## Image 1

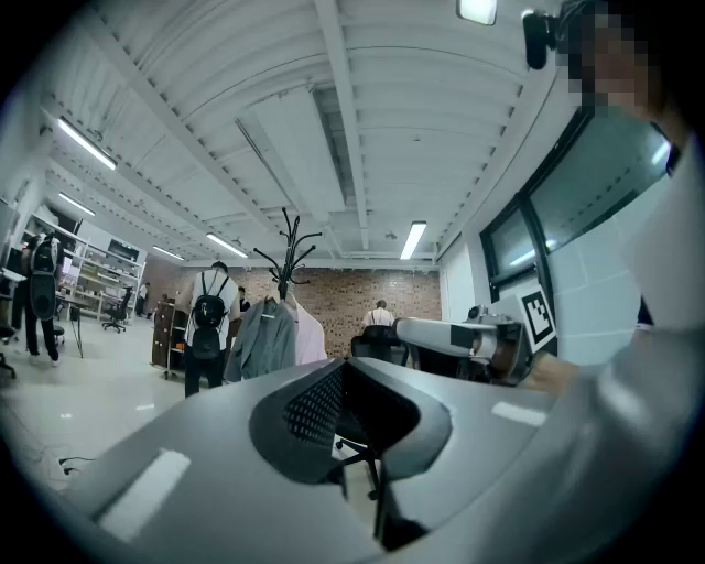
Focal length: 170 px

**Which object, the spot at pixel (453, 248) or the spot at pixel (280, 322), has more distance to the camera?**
spot at pixel (453, 248)

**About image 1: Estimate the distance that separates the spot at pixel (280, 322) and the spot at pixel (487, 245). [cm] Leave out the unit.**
301

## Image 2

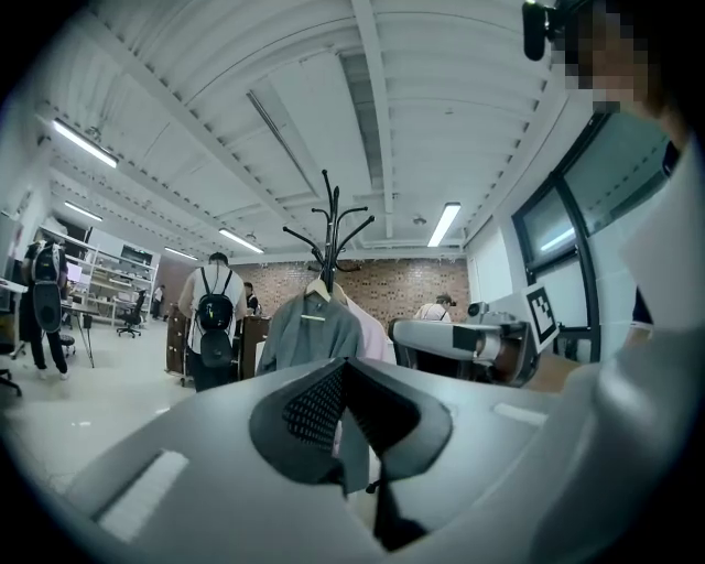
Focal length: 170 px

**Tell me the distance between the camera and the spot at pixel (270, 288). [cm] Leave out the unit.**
419

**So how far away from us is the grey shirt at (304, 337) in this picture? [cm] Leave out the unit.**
54

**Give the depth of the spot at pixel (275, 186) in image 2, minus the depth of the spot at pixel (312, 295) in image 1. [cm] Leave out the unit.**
-172

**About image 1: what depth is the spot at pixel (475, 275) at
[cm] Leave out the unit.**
213

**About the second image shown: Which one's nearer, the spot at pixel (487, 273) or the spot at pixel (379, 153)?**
spot at pixel (379, 153)

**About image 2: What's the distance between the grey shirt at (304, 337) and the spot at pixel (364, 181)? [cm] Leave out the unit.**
174

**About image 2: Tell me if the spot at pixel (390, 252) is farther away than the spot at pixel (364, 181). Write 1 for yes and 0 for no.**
1

